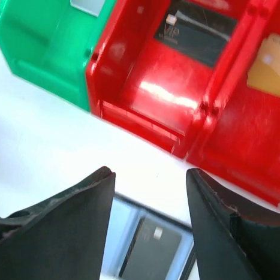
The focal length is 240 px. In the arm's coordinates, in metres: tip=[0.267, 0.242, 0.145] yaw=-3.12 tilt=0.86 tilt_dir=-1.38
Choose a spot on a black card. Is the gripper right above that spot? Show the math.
Black card: pixel (194, 31)
Going straight down, the gripper lands at: (171, 156)
Error right in the image ≈ 0.023 m
Error up in the image ≈ 0.146 m
Image right, in the arm's axes = (cos(yaw), sin(yaw)) = (cos(-3.12), sin(-3.12)) = (-1.000, -0.022)
Image up, in the arm's axes = (-sin(yaw), cos(yaw)) = (0.022, -1.000)
Move = error right × image right + error up × image up = 0.023 × (-1.000, -0.022) + 0.146 × (0.022, -1.000) = (-0.020, -0.147) m
Goal = tip + move = (0.267, 0.242) + (-0.020, -0.147) = (0.247, 0.095) m
Distance to move = √((-0.020)² + (-0.147)²) = 0.148 m
Lined up (within 0.02 m)? 0.148 ≥ 0.02, so no
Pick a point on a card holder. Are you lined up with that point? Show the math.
Card holder: pixel (120, 226)
Going straight down, the gripper lands at: (171, 156)
Error right in the image ≈ -0.067 m
Error up in the image ≈ -0.093 m
Image right, in the arm's axes = (cos(yaw), sin(yaw)) = (cos(-3.12), sin(-3.12)) = (-1.000, -0.022)
Image up, in the arm's axes = (-sin(yaw), cos(yaw)) = (0.022, -1.000)
Move = error right × image right + error up × image up = -0.067 × (-1.000, -0.022) + (-0.093) × (0.022, -1.000) = (0.065, 0.094) m
Goal = tip + move = (0.267, 0.242) + (0.065, 0.094) = (0.332, 0.336) m
Distance to move = √(0.065² + 0.094²) = 0.114 m
Lined up (within 0.02 m)? 0.114 ≥ 0.02, so no
